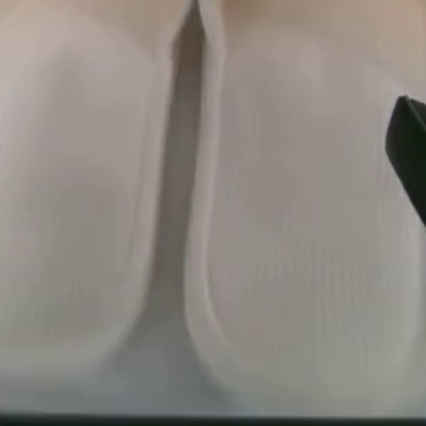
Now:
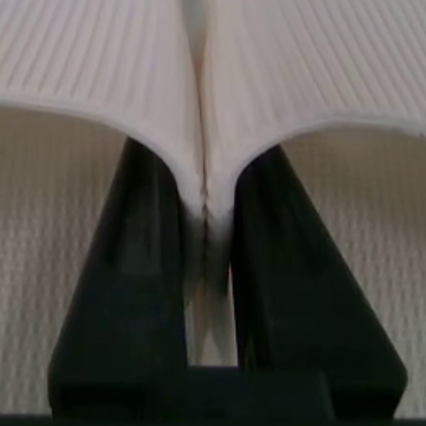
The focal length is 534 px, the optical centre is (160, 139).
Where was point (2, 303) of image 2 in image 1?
out of view
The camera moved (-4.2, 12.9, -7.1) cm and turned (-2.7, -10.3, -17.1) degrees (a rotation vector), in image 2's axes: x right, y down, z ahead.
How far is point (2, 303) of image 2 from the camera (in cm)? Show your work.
Same point in image 1: out of view, so can't triangulate
Depth by eye ≈ 20.0 cm
